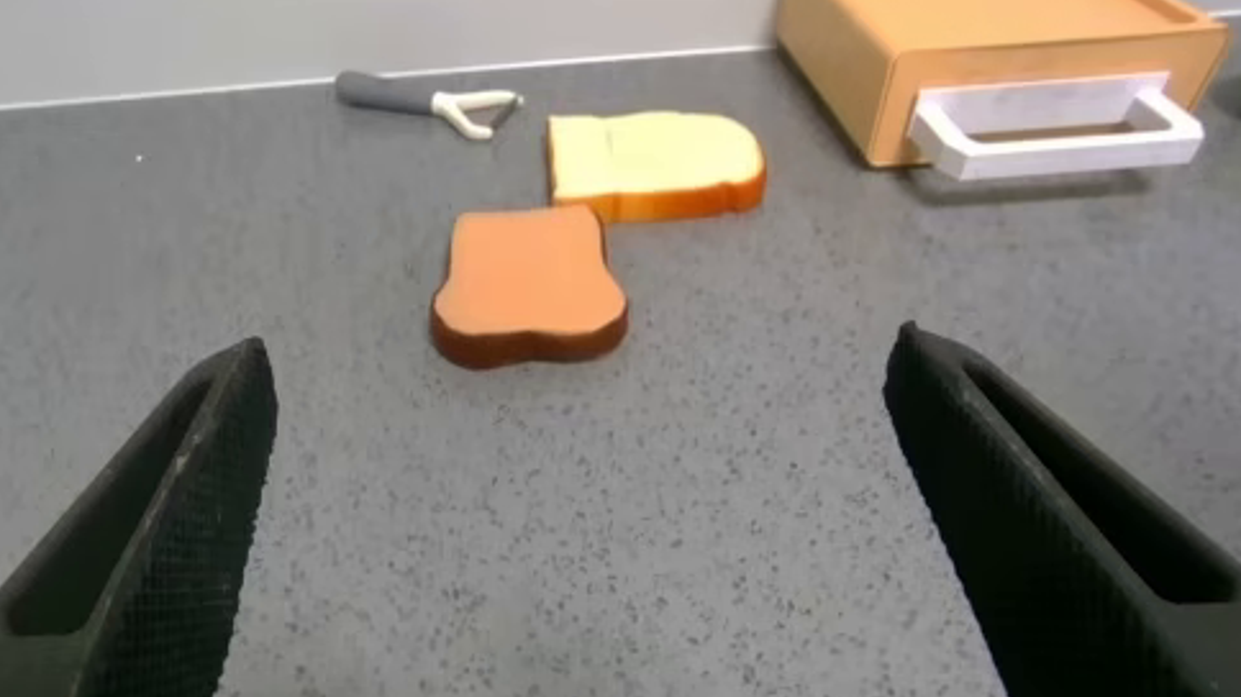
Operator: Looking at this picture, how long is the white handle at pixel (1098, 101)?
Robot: 15.5cm
